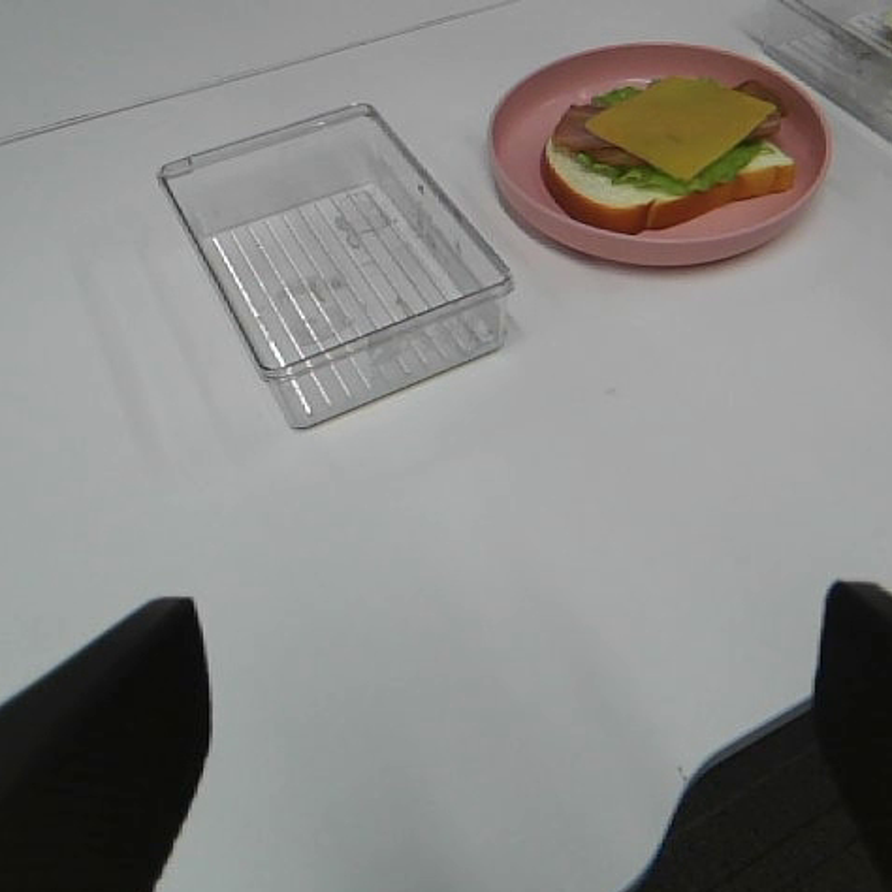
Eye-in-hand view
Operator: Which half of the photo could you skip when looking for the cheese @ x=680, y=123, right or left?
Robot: Left.
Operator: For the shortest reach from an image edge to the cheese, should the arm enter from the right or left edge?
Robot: Right.
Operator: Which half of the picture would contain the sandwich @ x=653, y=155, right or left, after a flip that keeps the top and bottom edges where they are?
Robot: Left.
